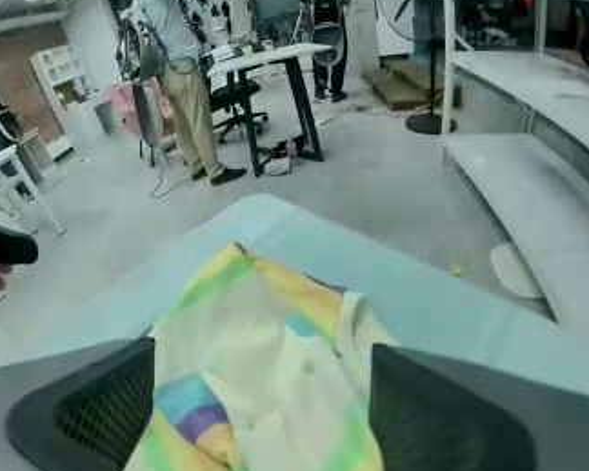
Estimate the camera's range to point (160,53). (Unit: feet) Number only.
4.3

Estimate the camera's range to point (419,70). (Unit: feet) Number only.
9.2

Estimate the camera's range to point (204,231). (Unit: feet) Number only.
1.2

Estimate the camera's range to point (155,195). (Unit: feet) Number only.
6.4

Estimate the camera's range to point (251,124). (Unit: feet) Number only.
5.6

